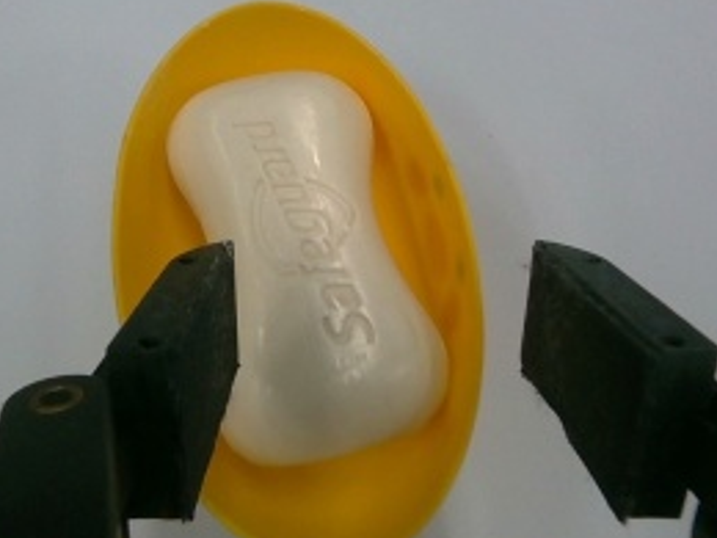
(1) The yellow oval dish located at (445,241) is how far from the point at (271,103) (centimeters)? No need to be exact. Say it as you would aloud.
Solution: five centimetres
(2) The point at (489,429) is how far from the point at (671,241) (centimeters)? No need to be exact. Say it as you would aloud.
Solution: nine centimetres
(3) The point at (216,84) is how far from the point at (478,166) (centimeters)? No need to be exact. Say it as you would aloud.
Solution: nine centimetres
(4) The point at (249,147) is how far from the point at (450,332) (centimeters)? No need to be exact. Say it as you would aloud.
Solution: six centimetres
